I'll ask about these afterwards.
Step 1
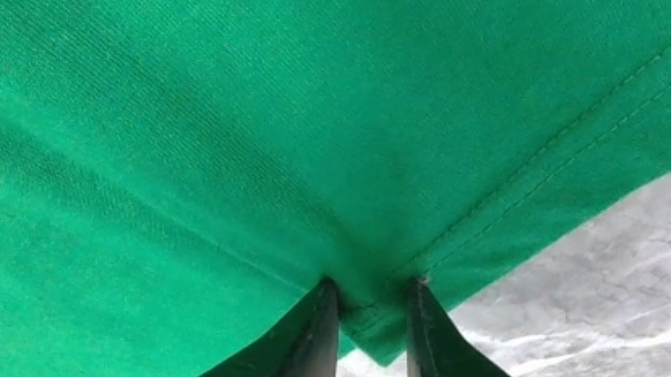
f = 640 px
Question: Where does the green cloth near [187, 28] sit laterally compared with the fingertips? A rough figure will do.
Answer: 27 mm to the left.

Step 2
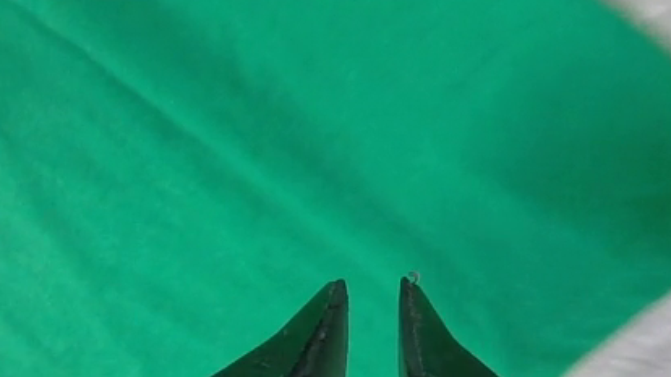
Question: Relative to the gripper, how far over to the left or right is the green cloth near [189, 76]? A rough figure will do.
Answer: Around 57 mm to the left.

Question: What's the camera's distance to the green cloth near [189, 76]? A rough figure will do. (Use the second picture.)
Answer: Roughly 191 mm.

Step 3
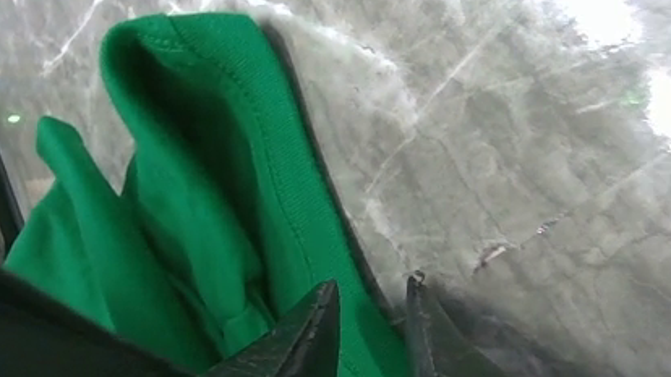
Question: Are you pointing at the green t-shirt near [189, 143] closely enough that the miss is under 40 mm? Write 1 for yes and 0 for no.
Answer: 0

